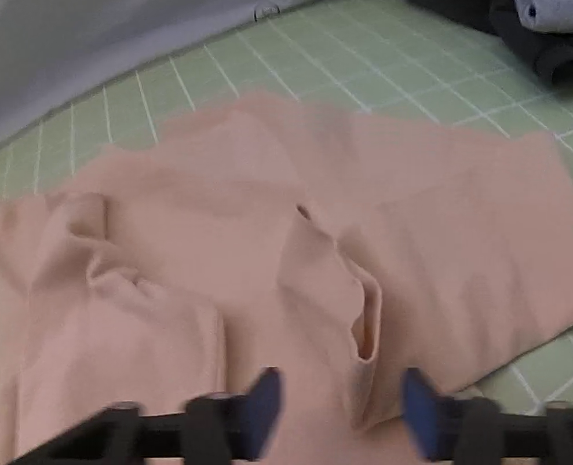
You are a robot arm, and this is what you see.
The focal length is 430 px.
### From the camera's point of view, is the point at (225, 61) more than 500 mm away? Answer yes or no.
no

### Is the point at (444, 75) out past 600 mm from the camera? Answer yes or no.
no

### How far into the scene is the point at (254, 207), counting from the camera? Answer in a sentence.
It's about 261 mm away.

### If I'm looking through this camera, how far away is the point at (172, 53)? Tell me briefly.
About 419 mm from the camera.

